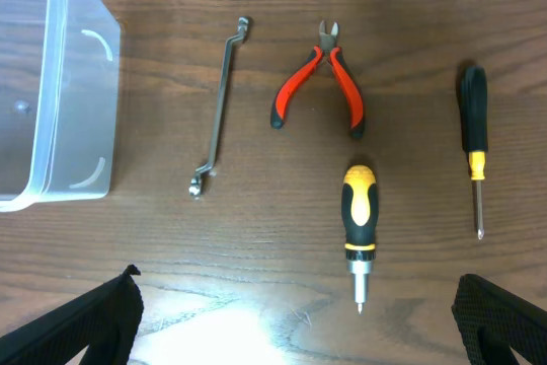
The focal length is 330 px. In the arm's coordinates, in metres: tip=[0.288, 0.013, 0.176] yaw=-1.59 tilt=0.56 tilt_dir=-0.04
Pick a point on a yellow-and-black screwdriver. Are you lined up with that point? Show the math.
Yellow-and-black screwdriver: at (360, 204)
Where the gripper would land: (292, 251)
Offset right in the picture ≈ 0.051 m
Offset up in the picture ≈ 0.039 m
Picture right, in the arm's axes = (cos(yaw), sin(yaw)) = (cos(-1.59), sin(-1.59)) = (-0.019, -1.000)
Picture up, in the arm's axes = (-sin(yaw), cos(yaw)) = (1.000, -0.019)
Move = offset right * picture right + offset up * picture up = 0.051 * (-0.019, -1.000) + 0.039 * (1.000, -0.019) = (0.038, -0.052) m
Goal = tip + move = (0.288, 0.013) + (0.038, -0.052) = (0.326, -0.039) m
Length of the move = sqrt(0.038^2 + (-0.052)^2) = 0.064 m
Lined up (within 0.02 m)? 0.064 >= 0.02, so no
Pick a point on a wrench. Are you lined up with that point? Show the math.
Wrench: at (235, 40)
Where the gripper would land: (292, 251)
Offset right in the picture ≈ -0.054 m
Offset up in the picture ≈ 0.188 m
Picture right, in the arm's axes = (cos(yaw), sin(yaw)) = (cos(-1.59), sin(-1.59)) = (-0.019, -1.000)
Picture up, in the arm's axes = (-sin(yaw), cos(yaw)) = (1.000, -0.019)
Move = offset right * picture right + offset up * picture up = -0.054 * (-0.019, -1.000) + 0.188 * (1.000, -0.019) = (0.189, 0.050) m
Goal = tip + move = (0.288, 0.013) + (0.189, 0.050) = (0.477, 0.063) m
Length of the move = sqrt(0.189^2 + 0.050^2) = 0.196 m
Lined up (within 0.02 m)? 0.196 >= 0.02, so no
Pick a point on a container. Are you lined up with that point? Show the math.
Container: at (47, 41)
Where the gripper would land: (292, 251)
Offset right in the picture ≈ -0.149 m
Offset up in the picture ≈ 0.131 m
Picture right, in the arm's axes = (cos(yaw), sin(yaw)) = (cos(-1.59), sin(-1.59)) = (-0.019, -1.000)
Picture up, in the arm's axes = (-sin(yaw), cos(yaw)) = (1.000, -0.019)
Move = offset right * picture right + offset up * picture up = -0.149 * (-0.019, -1.000) + 0.131 * (1.000, -0.019) = (0.134, 0.147) m
Goal = tip + move = (0.288, 0.013) + (0.134, 0.147) = (0.422, 0.160) m
Length of the move = sqrt(0.134^2 + 0.147^2) = 0.199 m
Lined up (within 0.02 m)? 0.199 >= 0.02, so no
